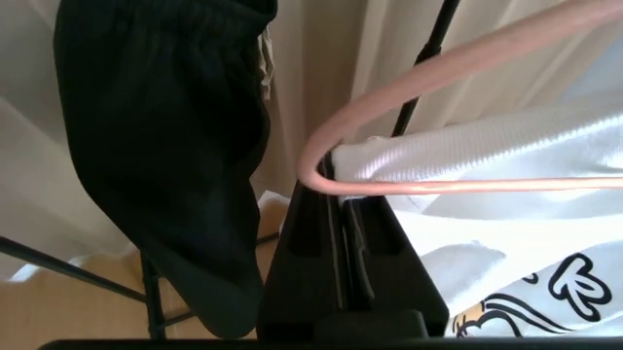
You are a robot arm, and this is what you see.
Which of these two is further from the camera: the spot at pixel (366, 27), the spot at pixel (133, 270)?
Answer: the spot at pixel (133, 270)
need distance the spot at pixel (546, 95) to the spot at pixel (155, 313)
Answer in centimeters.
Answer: 164.5 cm
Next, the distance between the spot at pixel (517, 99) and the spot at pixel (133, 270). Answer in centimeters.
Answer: 155.3 cm
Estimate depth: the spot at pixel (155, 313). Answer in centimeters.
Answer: 108.0 cm
